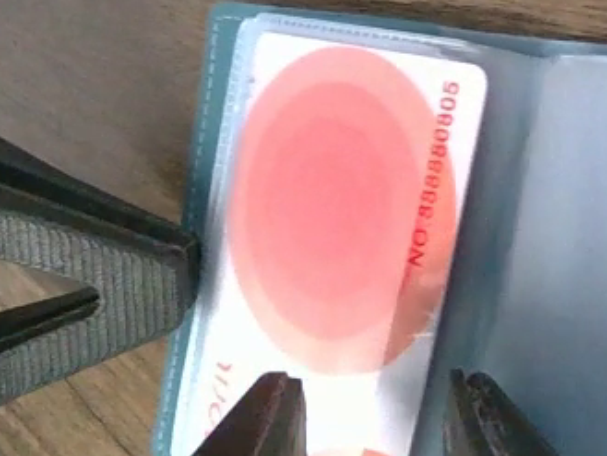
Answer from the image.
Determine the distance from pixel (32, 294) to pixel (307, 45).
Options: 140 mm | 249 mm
140 mm
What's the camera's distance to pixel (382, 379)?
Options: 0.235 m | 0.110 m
0.110 m
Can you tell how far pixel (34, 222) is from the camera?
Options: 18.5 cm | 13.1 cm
13.1 cm
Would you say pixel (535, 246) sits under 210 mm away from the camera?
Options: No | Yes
Yes
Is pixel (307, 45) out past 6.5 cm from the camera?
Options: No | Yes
Yes
